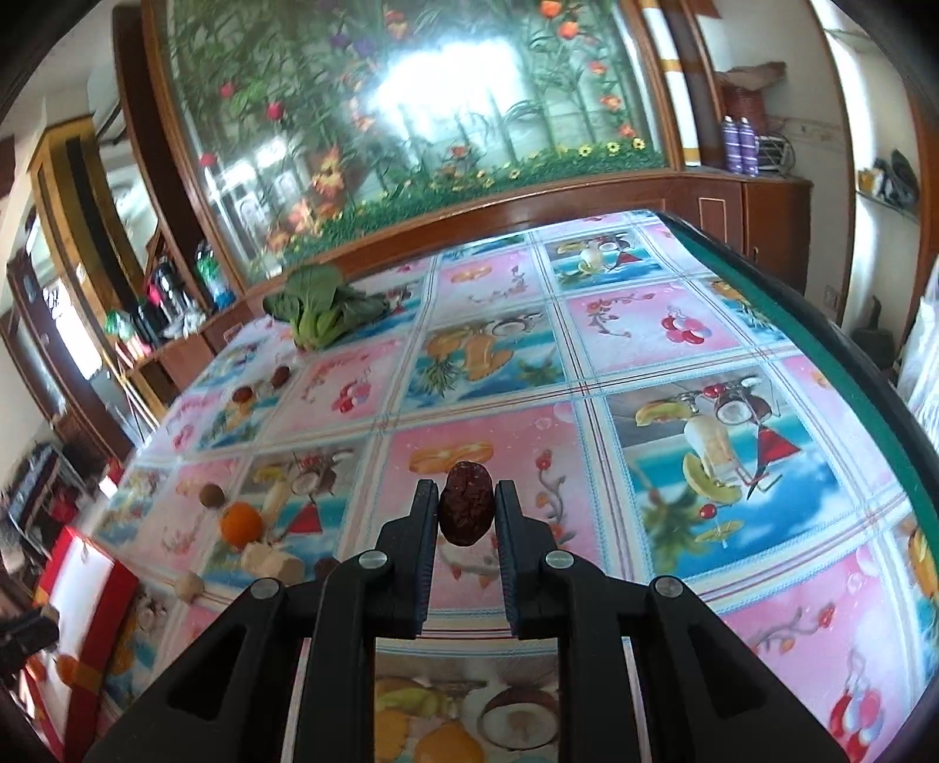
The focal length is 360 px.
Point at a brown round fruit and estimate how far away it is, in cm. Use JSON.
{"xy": [468, 499], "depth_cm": 11.5}
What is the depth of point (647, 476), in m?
0.167
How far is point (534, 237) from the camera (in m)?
0.461
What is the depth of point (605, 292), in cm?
32.8
